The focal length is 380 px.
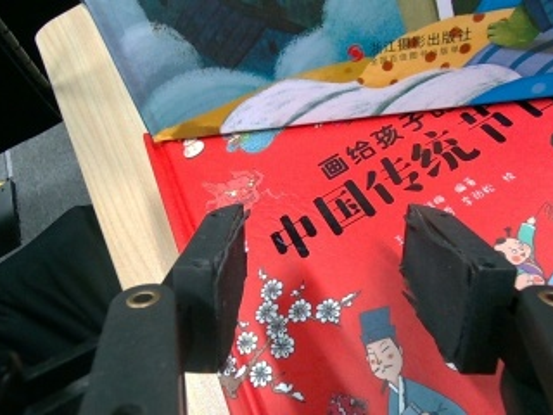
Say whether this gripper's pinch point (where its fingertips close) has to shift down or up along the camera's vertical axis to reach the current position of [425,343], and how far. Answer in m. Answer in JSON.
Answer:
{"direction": "down", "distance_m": 0.033}

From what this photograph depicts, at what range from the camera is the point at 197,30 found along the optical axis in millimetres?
176

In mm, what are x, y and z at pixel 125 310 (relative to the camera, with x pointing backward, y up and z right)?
(-63, -17, -25)

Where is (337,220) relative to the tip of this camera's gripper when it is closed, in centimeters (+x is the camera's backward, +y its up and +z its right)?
(-5.0, 0.3, 1.3)

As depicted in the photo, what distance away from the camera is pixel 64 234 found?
27.6cm

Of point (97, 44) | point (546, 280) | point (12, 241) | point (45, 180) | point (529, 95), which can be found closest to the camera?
point (546, 280)

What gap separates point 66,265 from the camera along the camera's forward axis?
25.3 centimetres

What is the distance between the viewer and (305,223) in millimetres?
164

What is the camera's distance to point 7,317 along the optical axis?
234 millimetres

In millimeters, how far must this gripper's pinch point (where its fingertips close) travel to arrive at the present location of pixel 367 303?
34

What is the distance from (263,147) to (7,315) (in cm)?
19.0

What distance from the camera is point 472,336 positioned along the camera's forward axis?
7.1cm

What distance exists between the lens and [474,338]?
0.07 m

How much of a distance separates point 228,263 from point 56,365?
3.4cm

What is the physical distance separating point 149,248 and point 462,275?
0.15 m

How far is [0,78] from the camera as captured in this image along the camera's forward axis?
1.03 m

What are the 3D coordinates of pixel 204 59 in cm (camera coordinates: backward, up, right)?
(-18.4, 7.2, -3.5)

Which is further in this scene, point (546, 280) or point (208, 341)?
point (546, 280)

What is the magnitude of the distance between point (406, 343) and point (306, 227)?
0.212ft

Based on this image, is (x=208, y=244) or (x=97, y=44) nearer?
(x=208, y=244)

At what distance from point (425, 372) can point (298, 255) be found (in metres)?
0.07

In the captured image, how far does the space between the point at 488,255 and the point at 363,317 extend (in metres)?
0.06

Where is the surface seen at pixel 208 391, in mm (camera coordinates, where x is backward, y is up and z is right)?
(-140, -68, -25)

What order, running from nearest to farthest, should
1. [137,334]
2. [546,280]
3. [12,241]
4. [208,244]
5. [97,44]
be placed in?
[137,334] → [208,244] → [546,280] → [97,44] → [12,241]

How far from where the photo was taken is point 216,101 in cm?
19.3

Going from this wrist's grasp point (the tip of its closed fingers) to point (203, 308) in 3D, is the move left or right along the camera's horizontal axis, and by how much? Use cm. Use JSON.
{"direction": "left", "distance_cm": 2.7}

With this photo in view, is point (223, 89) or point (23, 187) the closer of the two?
point (223, 89)
